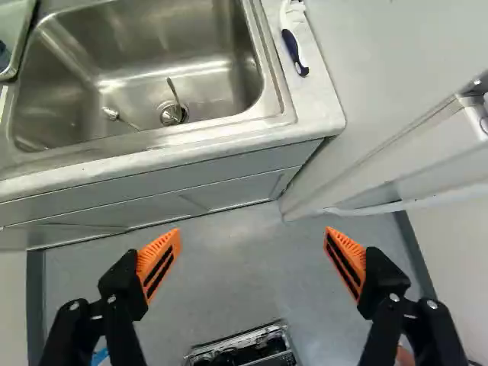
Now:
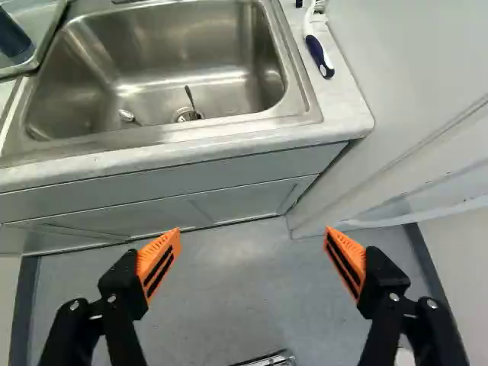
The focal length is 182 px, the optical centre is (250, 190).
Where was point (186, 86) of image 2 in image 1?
[168, 78]
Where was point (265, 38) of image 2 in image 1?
[243, 28]
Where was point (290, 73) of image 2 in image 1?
[267, 71]
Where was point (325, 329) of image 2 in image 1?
[315, 300]
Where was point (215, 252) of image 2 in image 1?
[212, 237]
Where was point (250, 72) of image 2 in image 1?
[232, 60]
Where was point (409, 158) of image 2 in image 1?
[374, 157]
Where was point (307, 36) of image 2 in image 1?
[283, 30]
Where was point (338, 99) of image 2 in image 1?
[314, 97]
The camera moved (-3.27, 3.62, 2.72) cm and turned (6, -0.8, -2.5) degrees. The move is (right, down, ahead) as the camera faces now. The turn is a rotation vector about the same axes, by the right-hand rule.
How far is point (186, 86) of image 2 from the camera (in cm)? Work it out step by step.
Match in image 1: (168, 78)
Lens distortion: small
Without the rotation = (168, 78) rotated by (-6, 0.8, 2.5) degrees = (180, 100)
Disparity in y = 100 − 86 = 14 px
Pixels from centre = 100 − 190 = -90 px
Depth = (focal length × move down − pixels from centre × move ahead) / disparity = (182 × 3.62 − (-90) × 2.72) / 14 = (658.84 − (-244.8)) / 14 = 903.64 / 14 = 64.5 cm
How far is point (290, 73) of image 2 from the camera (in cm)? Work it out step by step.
Match in image 1: (267, 71)
Lens distortion: small
Without the rotation = (267, 71) rotated by (-6, 0.8, 2.5) degrees = (273, 97)
Disparity in y = 97 − 73 = 24 px
Pixels from centre = 97 − 190 = -93 px
Depth = (focal length × move down − pixels from centre × move ahead) / disparity = (182 × 3.62 − (-93) × 2.72) / 24 = (658.84 − (-252.96)) / 24 = 911.8 / 24 = 38.0 cm
